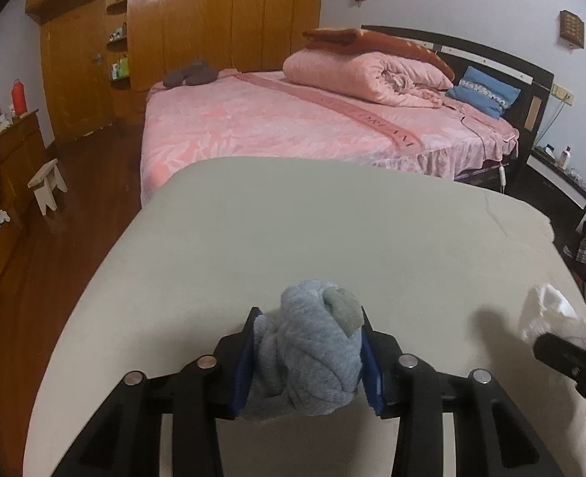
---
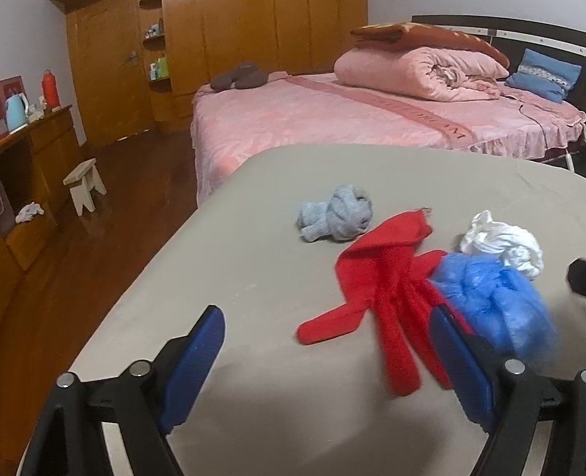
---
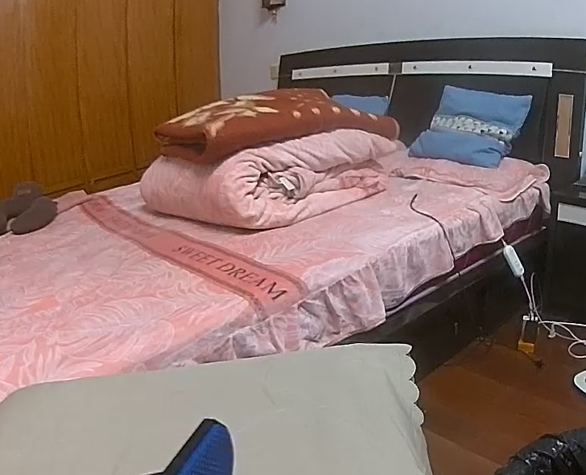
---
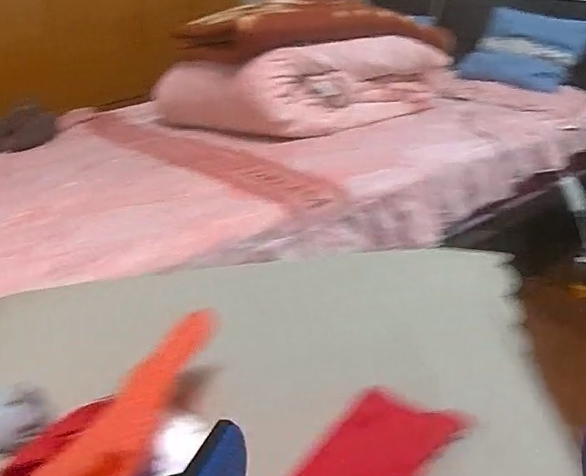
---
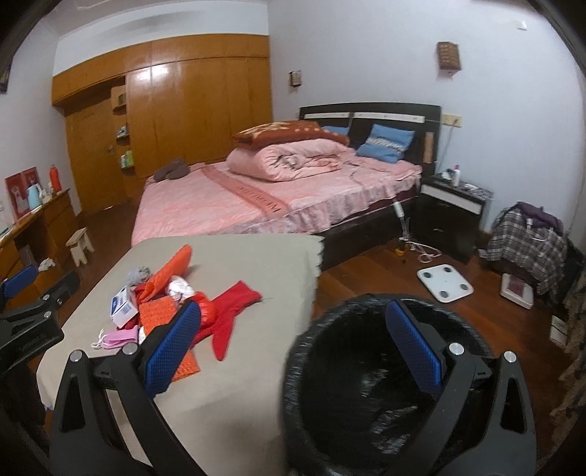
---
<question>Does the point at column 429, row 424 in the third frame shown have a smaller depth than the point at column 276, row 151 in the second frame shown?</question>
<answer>no</answer>
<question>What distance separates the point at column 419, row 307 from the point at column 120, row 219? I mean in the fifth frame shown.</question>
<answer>approximately 3301 mm</answer>
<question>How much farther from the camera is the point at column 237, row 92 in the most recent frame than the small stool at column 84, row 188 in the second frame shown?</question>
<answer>1355 mm</answer>
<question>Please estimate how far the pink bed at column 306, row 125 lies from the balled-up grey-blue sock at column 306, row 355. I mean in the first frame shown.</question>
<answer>approximately 632 mm</answer>
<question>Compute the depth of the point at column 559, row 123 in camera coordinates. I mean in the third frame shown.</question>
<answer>approximately 1664 mm</answer>
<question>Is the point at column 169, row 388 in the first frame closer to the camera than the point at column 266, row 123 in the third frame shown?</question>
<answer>yes</answer>
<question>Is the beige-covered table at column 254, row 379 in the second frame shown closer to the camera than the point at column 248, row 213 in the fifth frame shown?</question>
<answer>yes</answer>
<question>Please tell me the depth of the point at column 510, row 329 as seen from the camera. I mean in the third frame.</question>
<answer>approximately 1516 mm</answer>
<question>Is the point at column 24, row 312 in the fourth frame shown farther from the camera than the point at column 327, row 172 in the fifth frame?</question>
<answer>no</answer>
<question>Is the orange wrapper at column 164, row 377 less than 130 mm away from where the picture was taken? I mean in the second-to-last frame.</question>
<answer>no</answer>
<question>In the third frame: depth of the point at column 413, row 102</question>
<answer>approximately 2207 mm</answer>
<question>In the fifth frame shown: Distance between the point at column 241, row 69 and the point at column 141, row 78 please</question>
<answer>approximately 1534 mm</answer>
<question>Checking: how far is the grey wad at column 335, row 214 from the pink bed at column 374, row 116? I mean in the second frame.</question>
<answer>approximately 674 mm</answer>
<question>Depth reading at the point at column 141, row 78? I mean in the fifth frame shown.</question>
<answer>approximately 1934 mm</answer>
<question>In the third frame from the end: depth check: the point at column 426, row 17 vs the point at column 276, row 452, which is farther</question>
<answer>the point at column 426, row 17</answer>
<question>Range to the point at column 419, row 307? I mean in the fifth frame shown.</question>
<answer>approximately 330 mm</answer>
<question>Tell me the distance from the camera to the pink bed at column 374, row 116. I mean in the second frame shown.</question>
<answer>approximately 793 mm</answer>
